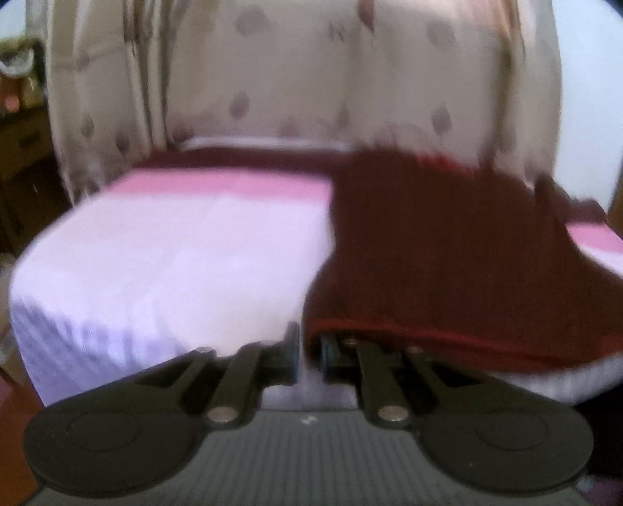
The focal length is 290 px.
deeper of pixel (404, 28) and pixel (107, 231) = pixel (404, 28)
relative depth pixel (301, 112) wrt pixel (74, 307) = 45.8 cm
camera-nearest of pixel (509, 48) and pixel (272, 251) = pixel (272, 251)
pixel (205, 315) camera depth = 20.2 cm
